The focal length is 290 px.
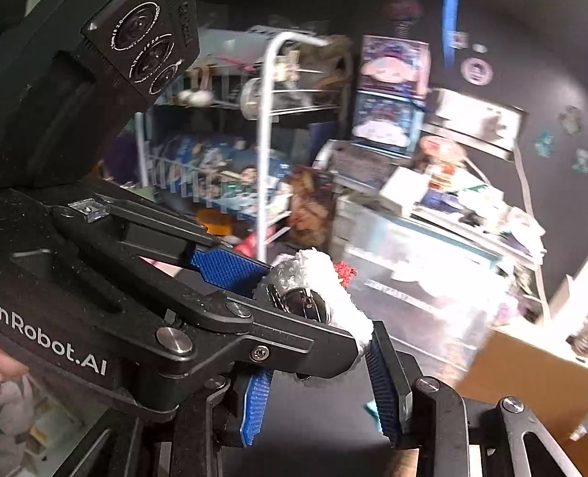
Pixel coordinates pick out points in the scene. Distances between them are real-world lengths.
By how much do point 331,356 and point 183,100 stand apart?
421mm

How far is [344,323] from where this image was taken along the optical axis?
0.100m

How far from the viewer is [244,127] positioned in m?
0.671

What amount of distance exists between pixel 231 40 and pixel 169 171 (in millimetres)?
300

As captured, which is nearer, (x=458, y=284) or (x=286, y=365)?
(x=286, y=365)

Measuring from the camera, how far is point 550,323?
0.303 m

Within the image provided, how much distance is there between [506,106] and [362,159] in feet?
0.965

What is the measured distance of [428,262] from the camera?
1.151 ft

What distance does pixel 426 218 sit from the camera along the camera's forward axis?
1.229ft

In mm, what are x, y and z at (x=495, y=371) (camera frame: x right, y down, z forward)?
(151, 100, 165)

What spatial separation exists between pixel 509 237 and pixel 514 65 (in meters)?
0.309

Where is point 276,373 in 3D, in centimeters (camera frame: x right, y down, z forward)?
(-2.3, 16.1, 32.4)

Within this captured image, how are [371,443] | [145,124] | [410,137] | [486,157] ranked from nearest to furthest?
[371,443], [410,137], [486,157], [145,124]

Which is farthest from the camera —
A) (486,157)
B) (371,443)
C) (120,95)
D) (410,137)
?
(486,157)

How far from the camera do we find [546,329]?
0.307 m

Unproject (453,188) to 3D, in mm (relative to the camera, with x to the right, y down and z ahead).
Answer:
(245, -80, 403)

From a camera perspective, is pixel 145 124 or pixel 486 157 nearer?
pixel 486 157

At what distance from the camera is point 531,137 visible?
1.177 ft

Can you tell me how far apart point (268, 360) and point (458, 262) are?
13.48 inches

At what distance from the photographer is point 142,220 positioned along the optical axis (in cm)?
10.9

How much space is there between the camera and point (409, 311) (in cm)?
35.5

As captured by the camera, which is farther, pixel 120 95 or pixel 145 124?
pixel 145 124

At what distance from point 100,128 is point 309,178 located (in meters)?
0.412
